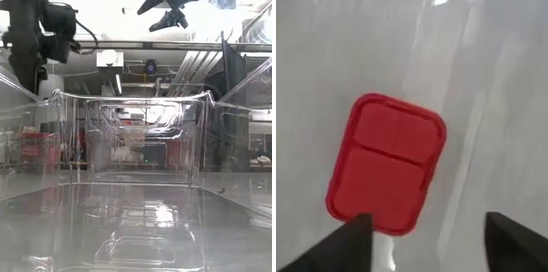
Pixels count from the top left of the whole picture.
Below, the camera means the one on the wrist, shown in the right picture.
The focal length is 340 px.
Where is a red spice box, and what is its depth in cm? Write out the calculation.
Position in the image: (384, 165)
Opposite edges: (339, 150), (431, 179)
Apparent span = √((431 - 339)² + (179 - 150)²) = 96 px
Actual span ≈ 4.9 cm
Depth = focal length · actual span / apparent span = 340 · 4.9 / 96 = 17.4 cm
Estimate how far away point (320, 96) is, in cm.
23.6
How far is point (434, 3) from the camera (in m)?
0.23
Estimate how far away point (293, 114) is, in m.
0.24
